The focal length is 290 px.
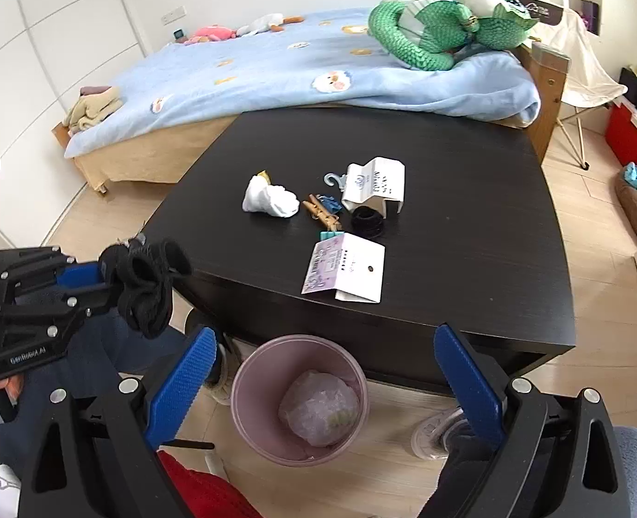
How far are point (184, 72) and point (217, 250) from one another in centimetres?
113.1

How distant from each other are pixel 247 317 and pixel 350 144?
352 mm

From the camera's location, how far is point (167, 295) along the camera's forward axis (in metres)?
0.139

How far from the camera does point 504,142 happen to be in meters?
0.362

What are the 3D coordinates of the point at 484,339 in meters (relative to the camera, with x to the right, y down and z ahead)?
(0.152, 0.075, 0.222)

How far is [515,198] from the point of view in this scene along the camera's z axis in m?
0.295

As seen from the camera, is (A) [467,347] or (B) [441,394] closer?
(A) [467,347]

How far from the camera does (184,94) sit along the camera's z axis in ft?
2.047

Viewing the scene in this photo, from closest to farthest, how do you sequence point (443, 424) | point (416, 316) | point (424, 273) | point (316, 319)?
1. point (416, 316)
2. point (424, 273)
3. point (316, 319)
4. point (443, 424)

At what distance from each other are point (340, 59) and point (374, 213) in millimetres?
581

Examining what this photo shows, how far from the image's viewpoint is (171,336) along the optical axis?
0.418 meters

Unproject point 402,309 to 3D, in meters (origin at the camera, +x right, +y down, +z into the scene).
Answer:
(0.077, 0.047, 0.251)

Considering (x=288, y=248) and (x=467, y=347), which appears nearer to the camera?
(x=467, y=347)

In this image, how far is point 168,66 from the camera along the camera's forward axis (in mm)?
1066

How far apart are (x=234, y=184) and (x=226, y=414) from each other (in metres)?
0.512

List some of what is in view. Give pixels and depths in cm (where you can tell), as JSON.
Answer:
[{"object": "black table", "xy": [462, 209], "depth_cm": 30.3}, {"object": "black hair tie", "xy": [367, 223]}, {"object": "blue blanket", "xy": [300, 70], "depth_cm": 57.9}, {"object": "bin", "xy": [249, 380], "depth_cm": 43.5}, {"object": "white sock label", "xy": [374, 186], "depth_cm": 29.5}, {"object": "clear plastic wad", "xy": [321, 408]}]

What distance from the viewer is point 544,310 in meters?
0.213

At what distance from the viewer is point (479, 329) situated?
0.223 m
